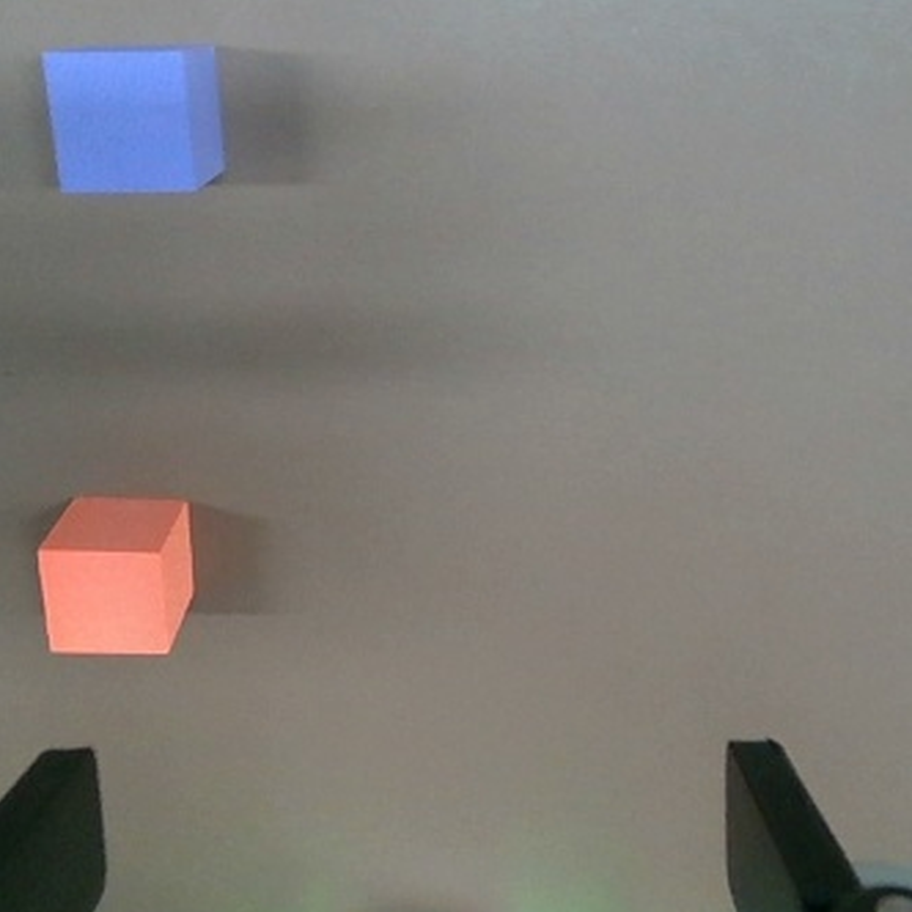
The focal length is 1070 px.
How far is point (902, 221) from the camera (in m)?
0.532
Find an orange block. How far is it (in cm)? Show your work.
Pixel: (114, 561)
Edges: (116, 498), (116, 652)
Size in pixels = 652 − 498 = 154 px
True size ≈ 8.1 cm
Distance = focal length × true size ÷ size in pixels = 1070 × 8.1 ÷ 154 = 56.3 cm
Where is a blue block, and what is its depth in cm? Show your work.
Pixel: (133, 111)
Edges: (133, 51), (136, 191)
Size in pixels = √((136 − 133)² + (191 − 51)²) = 140 px
True size ≈ 5.9 cm
Distance = focal length × true size ÷ size in pixels = 1070 × 5.9 ÷ 140 = 45.1 cm
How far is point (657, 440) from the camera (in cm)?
57.4
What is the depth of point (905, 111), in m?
0.513
